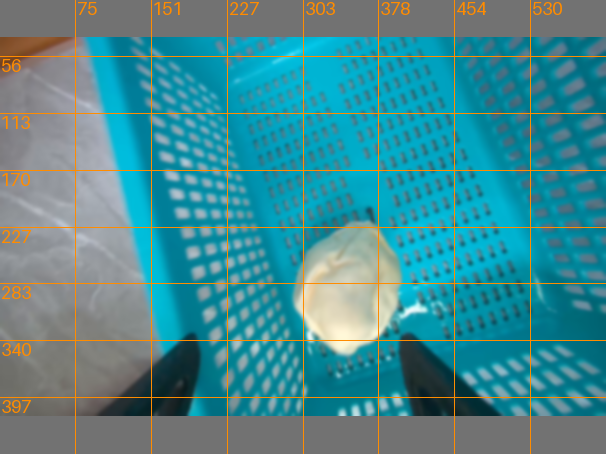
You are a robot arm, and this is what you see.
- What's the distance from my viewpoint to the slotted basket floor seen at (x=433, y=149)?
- 18.6 cm
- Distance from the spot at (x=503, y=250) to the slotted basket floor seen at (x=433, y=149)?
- 9.4 cm
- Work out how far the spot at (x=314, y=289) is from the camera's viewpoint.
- 13.2 cm
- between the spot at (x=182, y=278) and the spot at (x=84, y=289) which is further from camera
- The spot at (x=84, y=289)
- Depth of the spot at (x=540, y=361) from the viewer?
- 15.4 cm
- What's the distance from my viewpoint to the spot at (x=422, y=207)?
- 18.7 cm
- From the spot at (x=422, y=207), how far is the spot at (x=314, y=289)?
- 12.0 cm
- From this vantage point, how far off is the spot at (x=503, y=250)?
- 17.9 cm
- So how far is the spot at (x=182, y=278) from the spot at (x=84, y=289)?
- 20.8 cm
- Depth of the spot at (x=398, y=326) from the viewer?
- 18.4 cm
